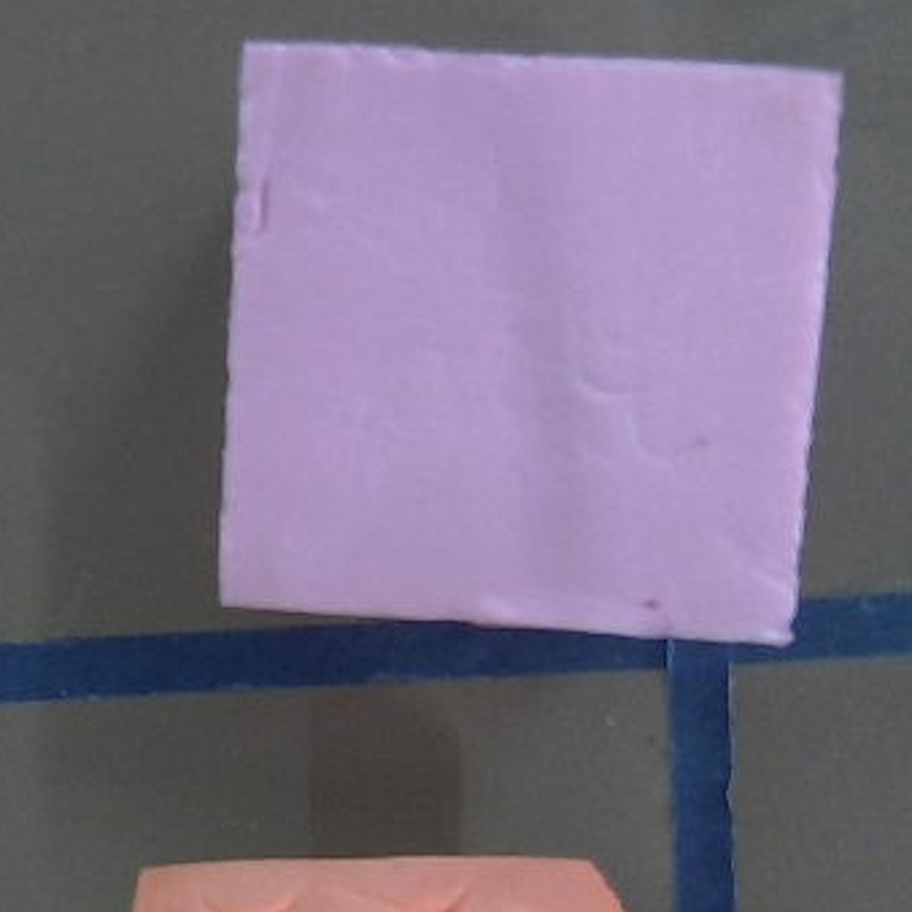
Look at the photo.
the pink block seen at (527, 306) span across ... 6cm.
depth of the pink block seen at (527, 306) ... 13cm.
